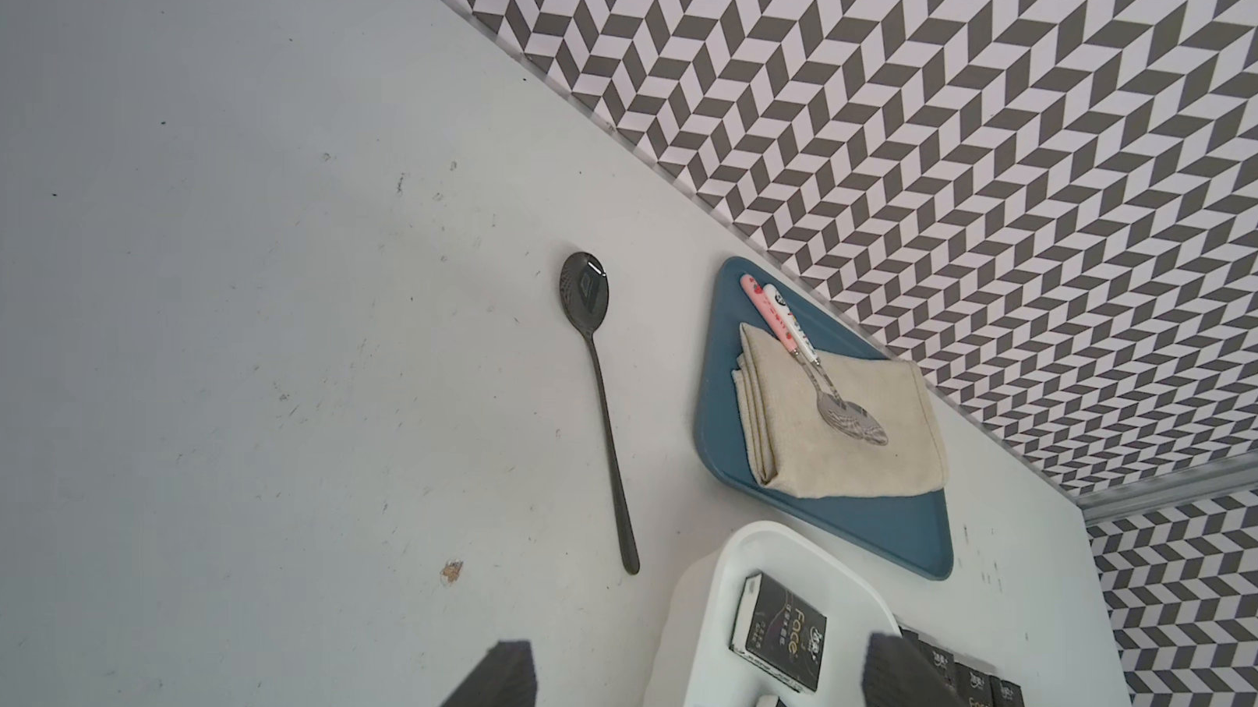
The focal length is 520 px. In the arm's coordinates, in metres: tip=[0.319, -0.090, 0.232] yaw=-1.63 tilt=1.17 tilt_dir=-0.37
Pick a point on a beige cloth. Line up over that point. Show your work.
Beige cloth: pixel (810, 459)
Going straight down, the gripper lands at: (392, 690)
Error right in the image ~ 0.277 m
Error up in the image ~ 0.159 m
Image right, in the arm's axes = (cos(yaw), sin(yaw)) = (cos(-1.63), sin(-1.63)) = (-0.059, -0.998)
Image up, in the arm's axes = (-sin(yaw), cos(yaw)) = (0.998, -0.059)
Move = error right * image right + error up * image up = 0.277 * (-0.059, -0.998) + 0.159 * (0.998, -0.059) = (0.142, -0.286) m
Target = tip + move = (0.319, -0.090) + (0.142, -0.286) = (0.461, -0.376) m
Length of the move = sqrt(0.142**2 + (-0.286)**2) = 0.319 m
Lined up before moving (within 0.02 m)? 0.319 >= 0.02, so no
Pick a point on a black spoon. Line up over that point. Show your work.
Black spoon: pixel (581, 280)
Going straight down, the gripper lands at: (392, 690)
Error right in the image ~ 0.061 m
Error up in the image ~ 0.243 m
Image right, in the arm's axes = (cos(yaw), sin(yaw)) = (cos(-1.63), sin(-1.63)) = (-0.059, -0.998)
Image up, in the arm's axes = (-sin(yaw), cos(yaw)) = (0.998, -0.059)
Move = error right * image right + error up * image up = 0.061 * (-0.059, -0.998) + 0.243 * (0.998, -0.059) = (0.239, -0.075) m
Target = tip + move = (0.319, -0.090) + (0.239, -0.075) = (0.558, -0.165) m
Length of the move = sqrt(0.239**2 + (-0.075)**2) = 0.250 m
Lined up before moving (within 0.02 m)? 0.250 >= 0.02, so no
